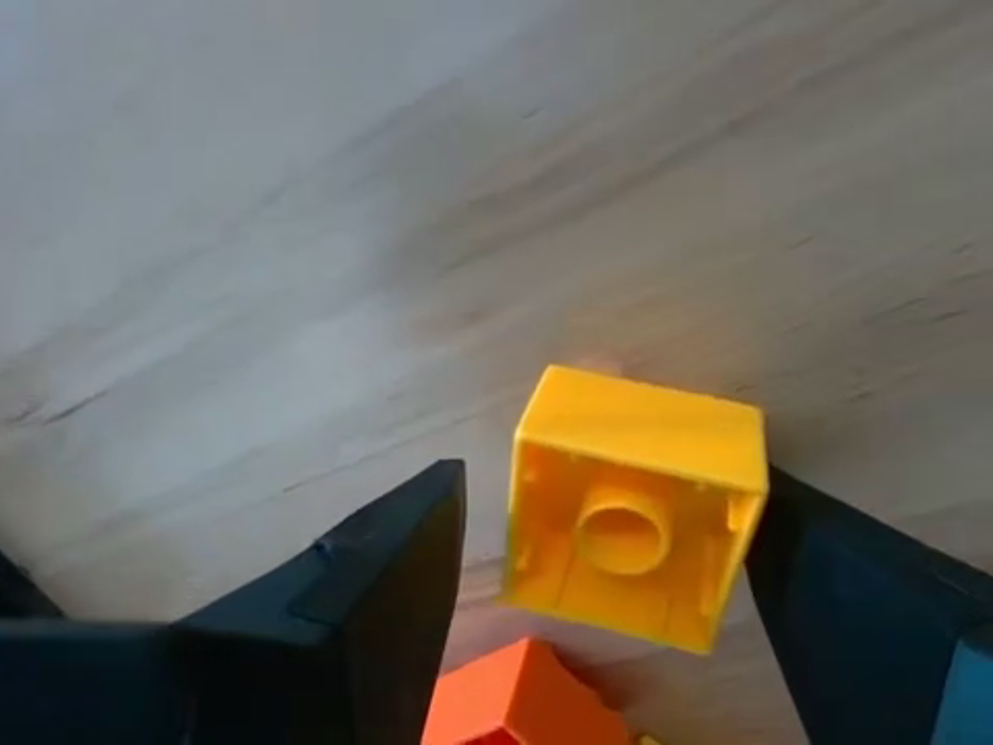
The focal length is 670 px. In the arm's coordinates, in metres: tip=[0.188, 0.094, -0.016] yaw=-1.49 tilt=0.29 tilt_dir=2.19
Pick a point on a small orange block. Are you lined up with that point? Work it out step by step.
Small orange block: pixel (638, 456)
Going straight down, the gripper lands at: (614, 496)
Gap right in the image ≈ 0.005 m
Gap up in the image ≈ 0.021 m
Image right, in the arm's axes = (cos(yaw), sin(yaw)) = (cos(-1.49), sin(-1.49)) = (0.081, -0.997)
Image up, in the arm's axes = (-sin(yaw), cos(yaw)) = (0.997, 0.081)
Move = gap right × image right + gap up × image up = 0.005 × (0.081, -0.997) + 0.021 × (0.997, 0.081) = (0.021, -0.003) m
New position = tip + move = (0.188, 0.094) + (0.021, -0.003) = (0.209, 0.091) m
Distance to move = √(0.021² + (-0.003)²) = 0.021 m
Lined up (within 0.02 m)? 0.021 ≥ 0.02, so no
